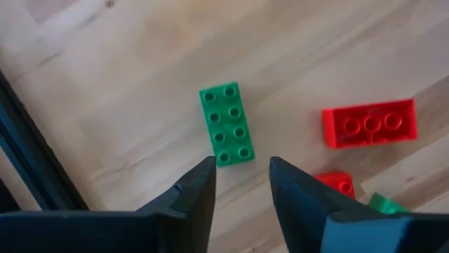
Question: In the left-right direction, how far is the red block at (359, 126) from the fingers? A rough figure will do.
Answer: Right by 9 cm

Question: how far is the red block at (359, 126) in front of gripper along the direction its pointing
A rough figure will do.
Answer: Approximately 7 cm

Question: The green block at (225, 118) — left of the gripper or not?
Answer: Yes

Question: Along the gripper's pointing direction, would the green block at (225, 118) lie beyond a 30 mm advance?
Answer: Yes

